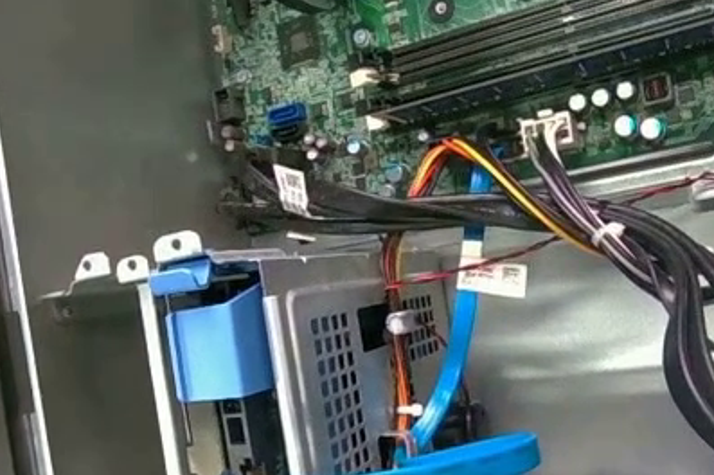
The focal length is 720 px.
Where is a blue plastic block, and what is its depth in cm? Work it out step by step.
Pixel: (222, 353)
Edges: (171, 352), (266, 338)
Apparent size = sqrt((266 - 171)**2 + (352 - 338)**2) = 96 px
Physical size ~ 2.7 cm
Distance = focal length * physical size / apparent size = 720 * 2.7 / 96 = 20.3 cm
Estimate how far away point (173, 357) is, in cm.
20.3
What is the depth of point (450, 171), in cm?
29.2
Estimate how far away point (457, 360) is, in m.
0.262
